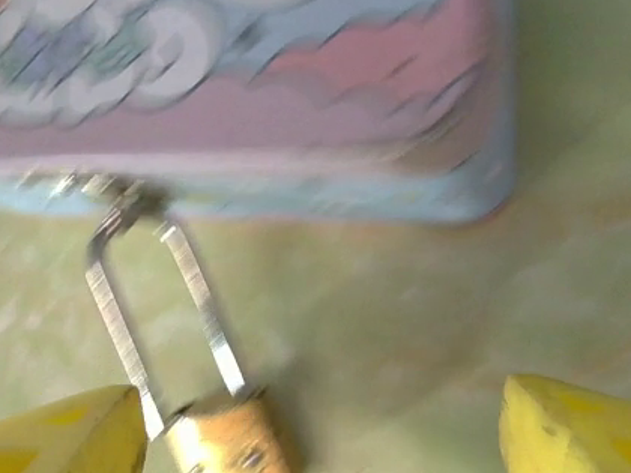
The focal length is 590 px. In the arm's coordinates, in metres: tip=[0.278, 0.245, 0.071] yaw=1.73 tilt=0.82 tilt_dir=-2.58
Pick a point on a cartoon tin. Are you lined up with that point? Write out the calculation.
Cartoon tin: at (278, 15)
Spot straight below the gripper: (417, 390)
Error right in the picture ≈ 0.001 m
Error up in the picture ≈ 0.062 m
Picture right, in the arm's axes = (cos(yaw), sin(yaw)) = (cos(1.73), sin(1.73)) = (-0.159, 0.987)
Picture up, in the arm's axes = (-sin(yaw), cos(yaw)) = (-0.987, -0.159)
Move = error right × picture right + error up × picture up = 0.001 × (-0.159, 0.987) + 0.062 × (-0.987, -0.159) = (-0.061, -0.009) m
Goal = tip + move = (0.278, 0.245) + (-0.061, -0.009) = (0.217, 0.236) m
Distance to move = √((-0.061)² + (-0.009)²) = 0.062 m
Lined up (within 0.02 m)? 0.062 ≥ 0.02, so no
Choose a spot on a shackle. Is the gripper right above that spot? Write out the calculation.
Shackle: at (114, 337)
Spot straight below the gripper: (417, 390)
Error right in the picture ≈ -0.091 m
Error up in the picture ≈ 0.016 m
Picture right, in the arm's axes = (cos(yaw), sin(yaw)) = (cos(1.73), sin(1.73)) = (-0.159, 0.987)
Picture up, in the arm's axes = (-sin(yaw), cos(yaw)) = (-0.987, -0.159)
Move = error right × picture right + error up × picture up = -0.091 × (-0.159, 0.987) + 0.016 × (-0.987, -0.159) = (-0.001, -0.092) m
Goal = tip + move = (0.278, 0.245) + (-0.001, -0.092) = (0.277, 0.153) m
Distance to move = √((-0.001)² + (-0.092)²) = 0.092 m
Lined up (within 0.02 m)? 0.092 ≥ 0.02, so no
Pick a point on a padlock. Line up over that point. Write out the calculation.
Padlock: at (229, 451)
Spot straight below the gripper: (417, 390)
Error right in the picture ≈ -0.043 m
Error up in the picture ≈ -0.013 m
Picture right, in the arm's axes = (cos(yaw), sin(yaw)) = (cos(1.73), sin(1.73)) = (-0.159, 0.987)
Picture up, in the arm's axes = (-sin(yaw), cos(yaw)) = (-0.987, -0.159)
Move = error right × picture right + error up × picture up = -0.043 × (-0.159, 0.987) + (-0.013) × (-0.987, -0.159) = (0.020, -0.040) m
Goal = tip + move = (0.278, 0.245) + (0.020, -0.040) = (0.298, 0.205) m
Distance to move = √(0.020² + (-0.040)²) = 0.045 m
Lined up before moving (within 0.02 m)? 0.045 ≥ 0.02, so no
